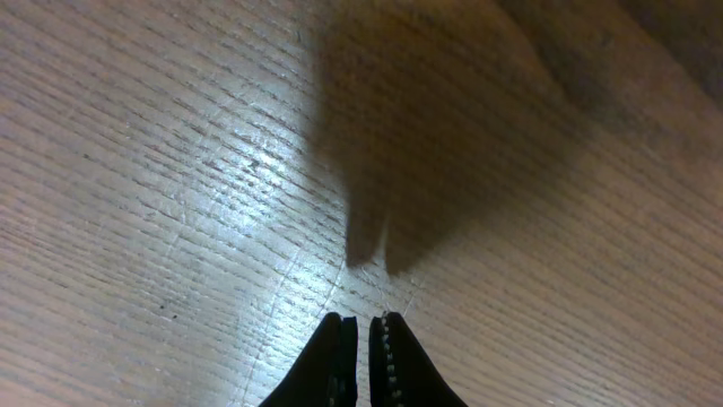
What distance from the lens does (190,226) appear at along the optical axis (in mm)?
105

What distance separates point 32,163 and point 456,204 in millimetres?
116

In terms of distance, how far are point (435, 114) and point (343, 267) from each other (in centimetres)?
5.1

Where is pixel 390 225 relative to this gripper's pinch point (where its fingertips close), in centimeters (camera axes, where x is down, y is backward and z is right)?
(-2.8, -0.8, 0.8)

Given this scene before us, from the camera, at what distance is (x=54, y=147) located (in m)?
0.096

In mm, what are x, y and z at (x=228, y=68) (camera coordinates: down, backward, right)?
(-32, -87, -32)

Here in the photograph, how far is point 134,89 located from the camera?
8.9 centimetres

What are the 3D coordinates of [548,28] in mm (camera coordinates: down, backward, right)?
(-39, -81, 41)

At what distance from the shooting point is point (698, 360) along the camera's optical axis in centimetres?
12.0

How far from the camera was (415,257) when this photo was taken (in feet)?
0.351

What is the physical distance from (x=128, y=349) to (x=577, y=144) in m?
0.155

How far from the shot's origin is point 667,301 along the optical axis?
0.111 meters

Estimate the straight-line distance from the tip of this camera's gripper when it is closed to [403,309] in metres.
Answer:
0.024

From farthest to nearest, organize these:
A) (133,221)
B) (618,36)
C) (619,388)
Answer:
(619,388)
(133,221)
(618,36)

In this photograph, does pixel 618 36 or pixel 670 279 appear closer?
pixel 618 36

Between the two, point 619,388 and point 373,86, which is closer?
point 373,86

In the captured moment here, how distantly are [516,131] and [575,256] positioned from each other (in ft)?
0.140

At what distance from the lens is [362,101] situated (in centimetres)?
8.9

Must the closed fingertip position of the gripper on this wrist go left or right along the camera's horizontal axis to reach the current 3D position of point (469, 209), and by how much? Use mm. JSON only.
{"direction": "right", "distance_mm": 30}

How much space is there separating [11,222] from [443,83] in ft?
0.419

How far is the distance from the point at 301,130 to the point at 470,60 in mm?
44

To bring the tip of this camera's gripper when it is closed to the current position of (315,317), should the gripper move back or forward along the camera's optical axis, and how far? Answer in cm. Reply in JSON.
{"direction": "forward", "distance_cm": 2.2}

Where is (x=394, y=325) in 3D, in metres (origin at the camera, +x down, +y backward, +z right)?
(0.028, -0.084, 0.007)

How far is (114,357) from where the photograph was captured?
0.128 meters

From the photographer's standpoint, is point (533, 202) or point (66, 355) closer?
point (533, 202)

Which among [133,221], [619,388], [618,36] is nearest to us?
[618,36]

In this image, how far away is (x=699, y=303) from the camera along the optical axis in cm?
11.1
